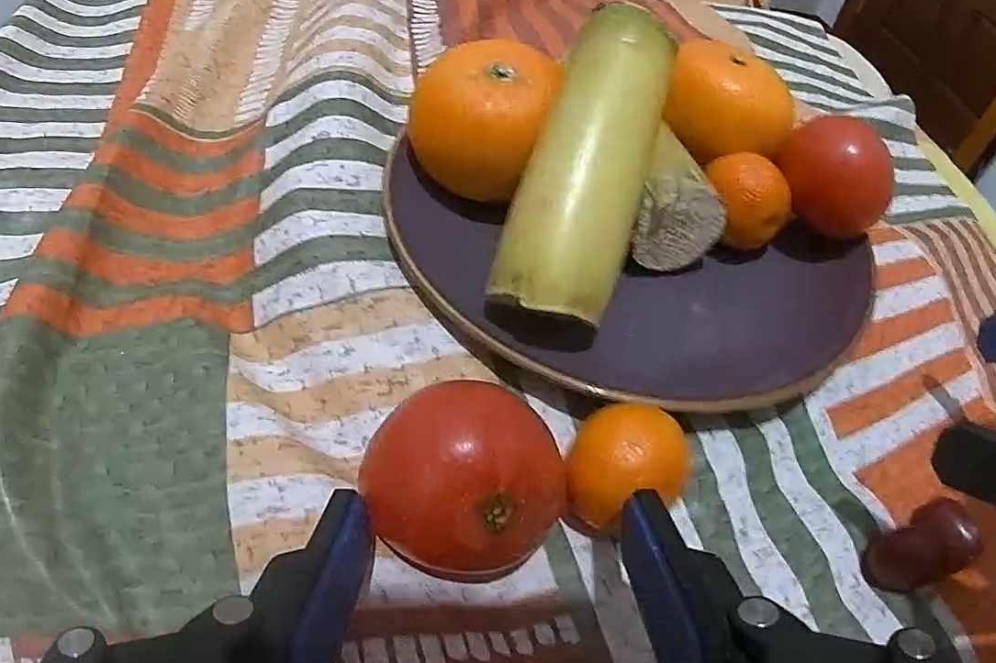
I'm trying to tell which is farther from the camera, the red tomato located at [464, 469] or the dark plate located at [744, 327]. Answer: the dark plate
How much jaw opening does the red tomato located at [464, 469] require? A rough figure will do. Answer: about 4 centimeters
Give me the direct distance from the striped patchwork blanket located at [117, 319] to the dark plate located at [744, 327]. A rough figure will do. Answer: about 21 centimeters
